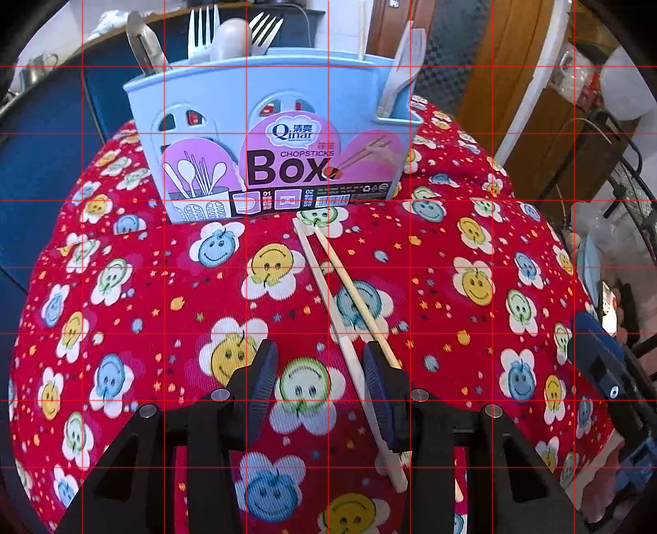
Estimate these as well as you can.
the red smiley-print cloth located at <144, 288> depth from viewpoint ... 13.6 cm
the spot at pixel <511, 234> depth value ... 18.9 cm
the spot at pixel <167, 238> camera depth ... 15.6 cm
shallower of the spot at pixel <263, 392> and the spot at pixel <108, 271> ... The spot at pixel <263, 392>
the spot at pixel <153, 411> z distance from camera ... 6.2 cm
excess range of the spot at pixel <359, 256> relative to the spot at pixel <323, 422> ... 5.0 cm
